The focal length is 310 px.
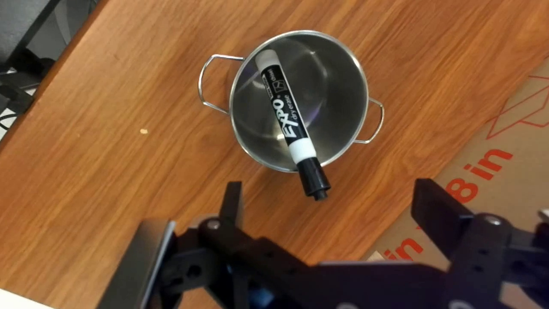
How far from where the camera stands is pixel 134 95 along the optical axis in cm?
25.1

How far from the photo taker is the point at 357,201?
1.110ft

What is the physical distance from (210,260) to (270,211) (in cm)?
20.7

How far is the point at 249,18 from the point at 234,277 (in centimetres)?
21.5

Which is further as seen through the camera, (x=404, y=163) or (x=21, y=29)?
(x=404, y=163)

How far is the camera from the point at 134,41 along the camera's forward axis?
0.239m

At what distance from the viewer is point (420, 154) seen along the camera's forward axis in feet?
1.104

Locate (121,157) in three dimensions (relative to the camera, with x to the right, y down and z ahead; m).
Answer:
(-0.129, 0.002, 0.264)

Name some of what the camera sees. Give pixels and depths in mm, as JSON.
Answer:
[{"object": "pot", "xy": [334, 86], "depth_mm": 255}, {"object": "marker", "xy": [285, 104], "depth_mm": 223}]

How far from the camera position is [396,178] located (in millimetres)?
340

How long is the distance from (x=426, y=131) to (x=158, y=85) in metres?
0.265

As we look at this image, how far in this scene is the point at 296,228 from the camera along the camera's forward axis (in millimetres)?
331

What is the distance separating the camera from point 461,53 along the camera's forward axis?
0.309 m

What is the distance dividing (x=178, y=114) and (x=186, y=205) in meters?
0.086

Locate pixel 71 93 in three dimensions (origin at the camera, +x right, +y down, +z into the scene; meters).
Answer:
(-0.155, -0.048, 0.240)

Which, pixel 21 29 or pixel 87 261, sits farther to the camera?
pixel 87 261

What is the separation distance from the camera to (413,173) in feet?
1.123

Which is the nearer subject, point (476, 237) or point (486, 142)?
point (476, 237)
